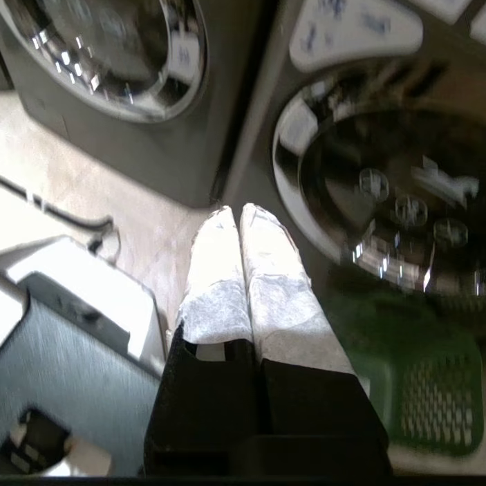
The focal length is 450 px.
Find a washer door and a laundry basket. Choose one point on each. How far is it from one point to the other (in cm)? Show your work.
Washer door: pixel (424, 202), depth ≈ 73.2 cm
Laundry basket: pixel (413, 375), depth ≈ 112.9 cm
Difference across the image ≈ 43.8 cm
Depth difference = 112.9 − 73.2 = 39.7 cm
Straight-line distance = √(difference across the image² + depth difference²) = √(43.8² + 39.7²) = 59.1 cm
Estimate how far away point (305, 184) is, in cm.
85.1
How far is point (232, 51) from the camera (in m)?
0.756
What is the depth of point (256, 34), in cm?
72.7
